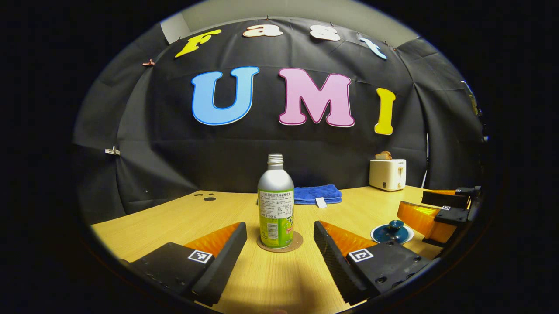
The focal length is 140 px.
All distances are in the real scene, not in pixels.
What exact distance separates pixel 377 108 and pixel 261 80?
456 mm

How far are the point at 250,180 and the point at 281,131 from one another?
8.19 inches

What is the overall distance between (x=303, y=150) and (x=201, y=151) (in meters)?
0.340

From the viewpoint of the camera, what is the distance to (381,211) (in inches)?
9.49

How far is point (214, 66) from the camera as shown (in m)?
0.353

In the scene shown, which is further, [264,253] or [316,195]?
[316,195]

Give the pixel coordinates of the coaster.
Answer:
(297, 242)

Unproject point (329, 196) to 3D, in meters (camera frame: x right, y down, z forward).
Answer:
(0.148, 0.126, 0.378)

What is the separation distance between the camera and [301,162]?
1.467 ft

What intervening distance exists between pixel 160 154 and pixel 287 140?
0.484 metres

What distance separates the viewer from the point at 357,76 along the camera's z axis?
1.269 feet

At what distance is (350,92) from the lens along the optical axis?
1.319 ft

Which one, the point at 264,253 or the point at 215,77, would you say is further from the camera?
the point at 215,77

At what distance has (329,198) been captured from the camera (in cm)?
36.5

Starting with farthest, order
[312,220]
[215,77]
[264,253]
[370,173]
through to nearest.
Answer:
[370,173] → [215,77] → [312,220] → [264,253]

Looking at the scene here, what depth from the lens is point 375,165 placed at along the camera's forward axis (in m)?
0.434

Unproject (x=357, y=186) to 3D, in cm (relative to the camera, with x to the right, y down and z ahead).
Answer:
(30.7, 12.0, 48.1)

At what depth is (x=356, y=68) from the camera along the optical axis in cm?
37.7
